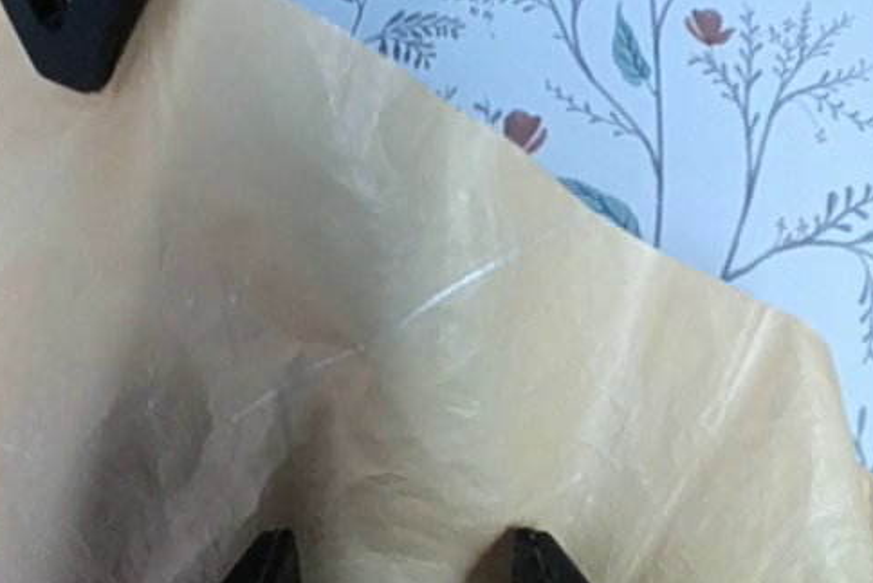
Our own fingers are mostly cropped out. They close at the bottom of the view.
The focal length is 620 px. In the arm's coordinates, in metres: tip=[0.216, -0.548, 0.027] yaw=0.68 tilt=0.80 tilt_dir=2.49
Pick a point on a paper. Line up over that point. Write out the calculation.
Paper: at (116, 296)
Spot straight below the gripper: (414, 552)
Offset right in the image ≈ -0.066 m
Offset up in the image ≈ 0.049 m
Image right, in the arm's axes = (cos(yaw), sin(yaw)) = (cos(0.68), sin(0.68)) = (0.778, 0.629)
Image up, in the arm's axes = (-sin(yaw), cos(yaw)) = (-0.629, 0.778)
Move = offset right × image right + offset up × image up = -0.066 × (0.778, 0.629) + 0.049 × (-0.629, 0.778) = (-0.082, -0.003) m
Target = tip + move = (0.216, -0.548) + (-0.082, -0.003) = (0.134, -0.551) m
Length of the move = √((-0.082)² + (-0.003)²) = 0.082 m
Lined up already (within 0.02 m)? 0.082 ≥ 0.02, so no
